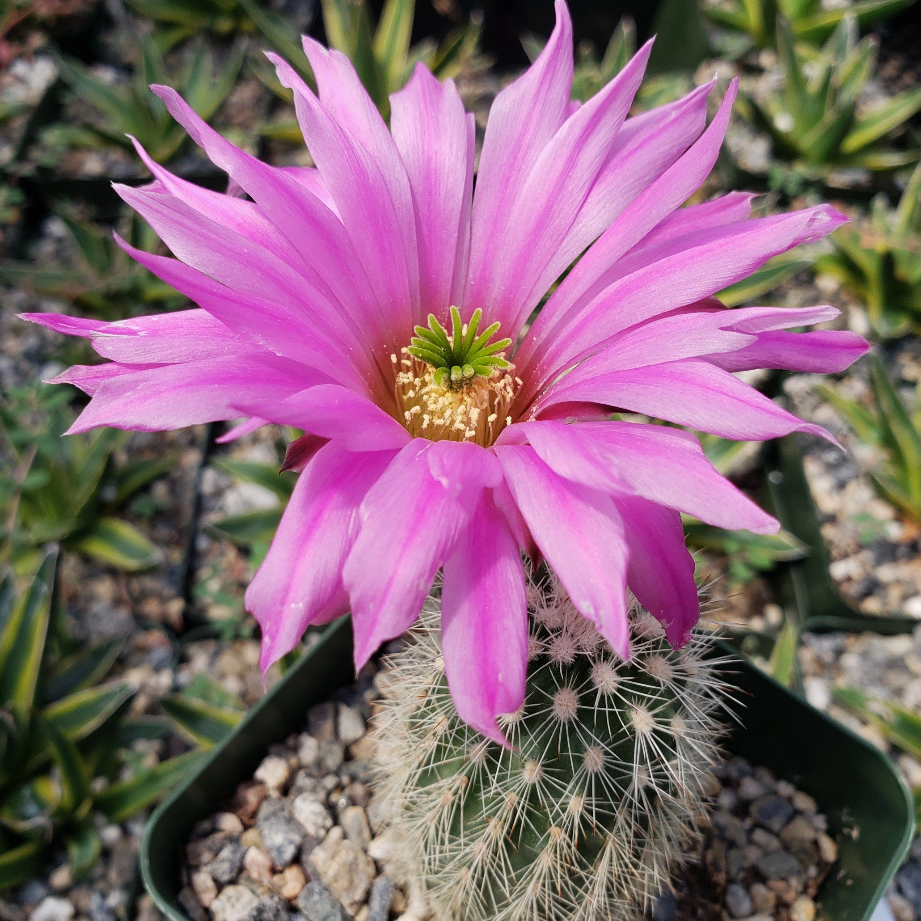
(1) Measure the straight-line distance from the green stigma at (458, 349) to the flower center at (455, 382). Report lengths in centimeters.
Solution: About 0.4 cm.
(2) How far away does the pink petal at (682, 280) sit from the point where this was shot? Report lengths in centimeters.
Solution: Around 12.6 cm.
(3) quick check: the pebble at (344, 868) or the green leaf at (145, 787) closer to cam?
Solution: It looks like the pebble is nearer.
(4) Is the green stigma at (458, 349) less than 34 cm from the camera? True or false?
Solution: True
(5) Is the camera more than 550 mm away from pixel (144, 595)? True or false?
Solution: False
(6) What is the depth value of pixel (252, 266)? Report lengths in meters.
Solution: 0.123 m, roughly.
